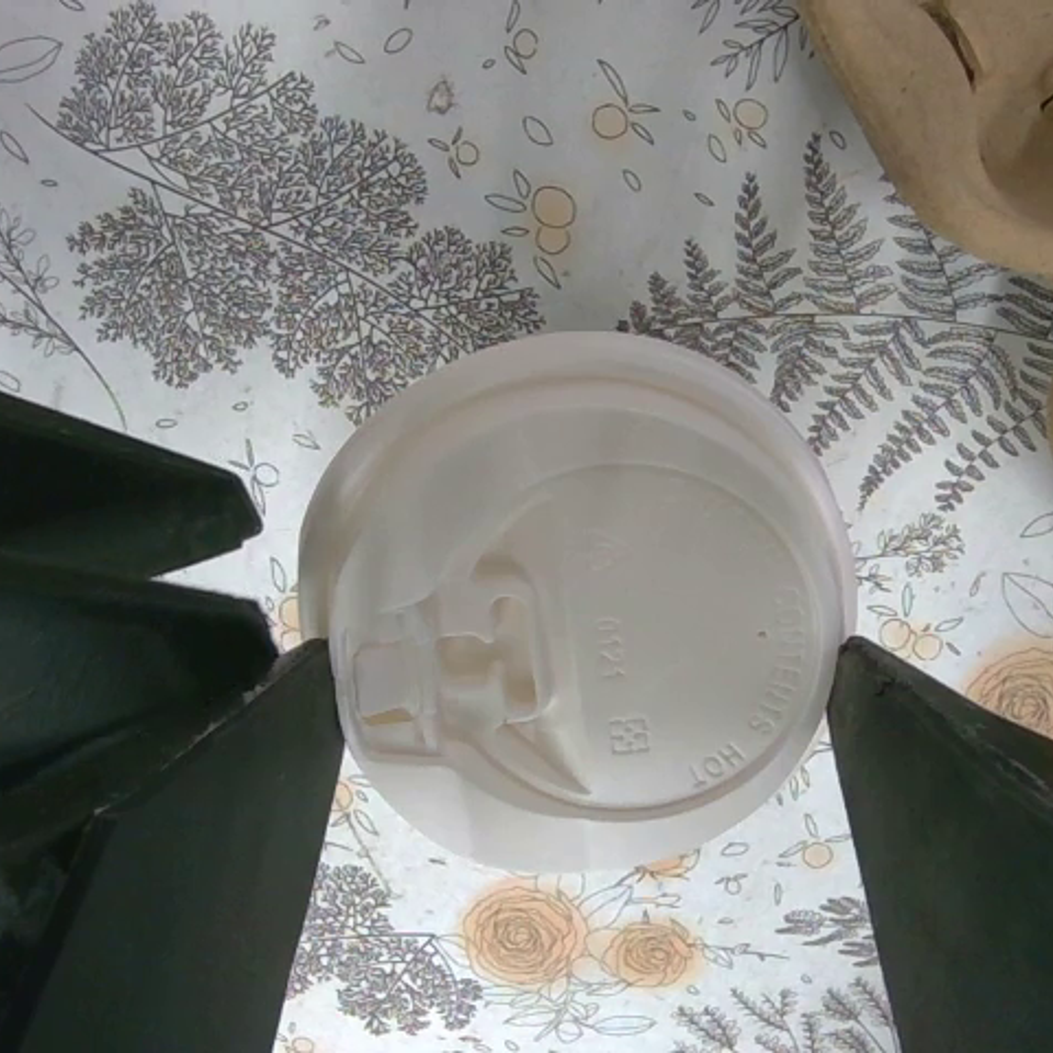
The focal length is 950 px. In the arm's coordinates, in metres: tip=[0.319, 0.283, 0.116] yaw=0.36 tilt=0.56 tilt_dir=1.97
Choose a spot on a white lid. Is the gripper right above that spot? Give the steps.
White lid: at (578, 558)
Spot straight below the gripper: (585, 653)
Offset right in the image ≈ 0.000 m
Offset up in the image ≈ 0.019 m
Image right, in the arm's axes = (cos(yaw), sin(yaw)) = (cos(0.36), sin(0.36)) = (0.936, 0.352)
Image up, in the arm's axes = (-sin(yaw), cos(yaw)) = (-0.352, 0.936)
Move = offset right × image right + offset up × image up = 0.000 × (0.936, 0.352) + 0.019 × (-0.352, 0.936) = (-0.007, 0.018) m
Goal = tip + move = (0.319, 0.283) + (-0.007, 0.018) = (0.312, 0.301) m
Length of the move = √((-0.007)² + 0.018²) = 0.019 m
Lined up (within 0.02 m)? 0.019 < 0.02, so yes
